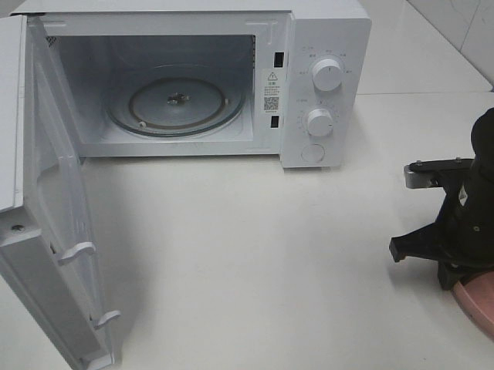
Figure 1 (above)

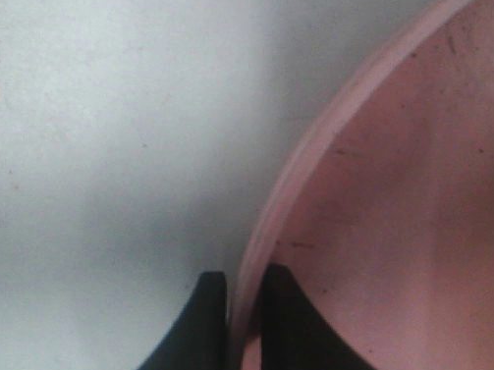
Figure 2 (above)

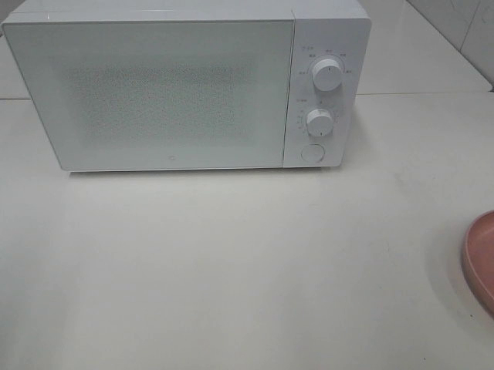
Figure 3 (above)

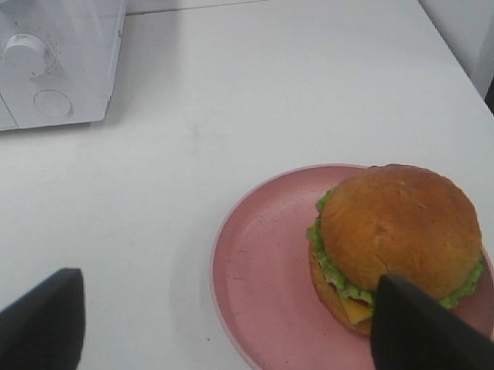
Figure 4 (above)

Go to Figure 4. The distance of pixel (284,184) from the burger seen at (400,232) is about 14.9 centimetres.
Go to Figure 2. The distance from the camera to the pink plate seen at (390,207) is 11.9 centimetres.
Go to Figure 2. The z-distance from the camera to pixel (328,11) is 11.1 centimetres.
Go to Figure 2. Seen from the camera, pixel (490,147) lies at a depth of 11.7 centimetres.
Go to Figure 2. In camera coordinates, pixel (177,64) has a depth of 11.1 centimetres.
